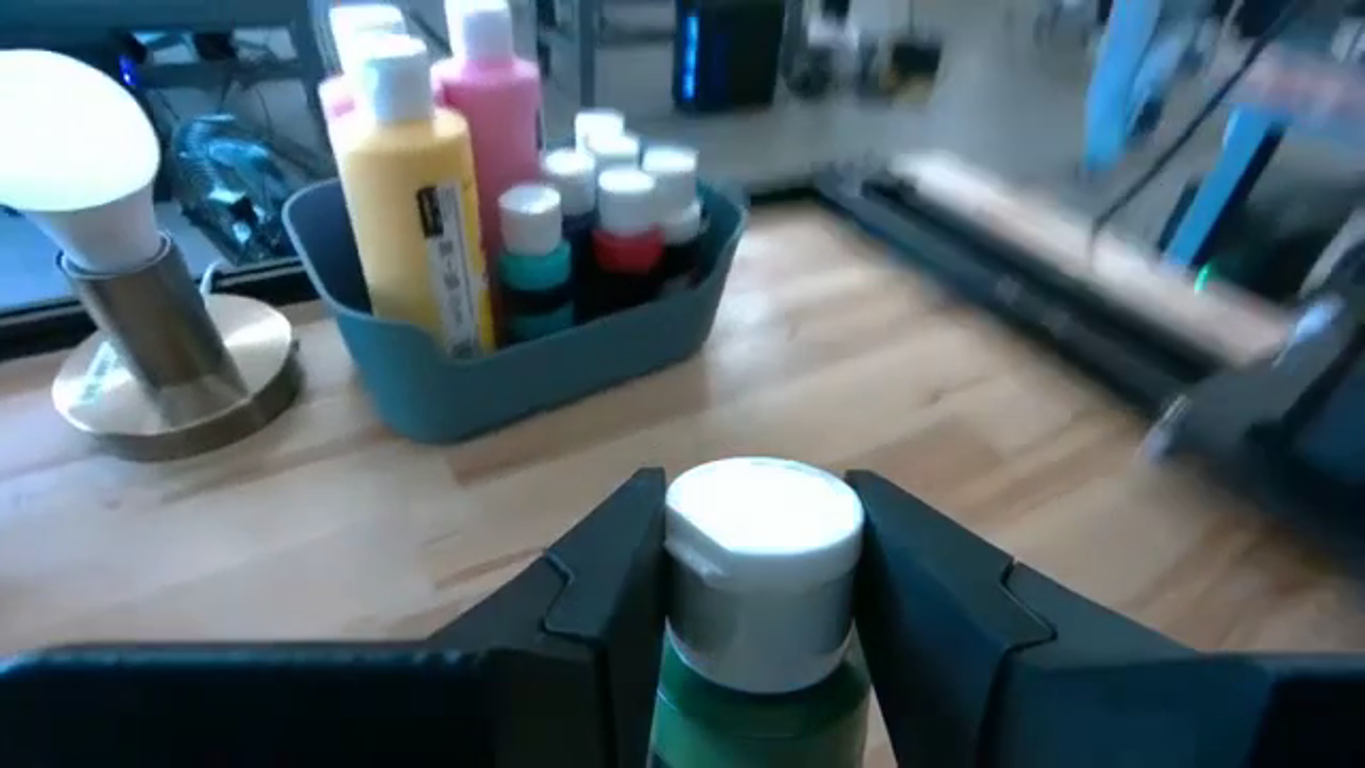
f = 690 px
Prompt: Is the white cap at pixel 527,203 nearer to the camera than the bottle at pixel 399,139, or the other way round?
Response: the bottle

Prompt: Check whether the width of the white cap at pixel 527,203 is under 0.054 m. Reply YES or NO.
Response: YES

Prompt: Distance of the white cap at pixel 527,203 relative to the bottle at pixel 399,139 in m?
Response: 0.061 m

